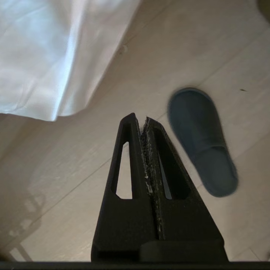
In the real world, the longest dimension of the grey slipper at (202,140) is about 0.292 metres.
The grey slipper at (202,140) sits 0.562 metres from the camera.
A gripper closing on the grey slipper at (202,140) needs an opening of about 0.099 metres.
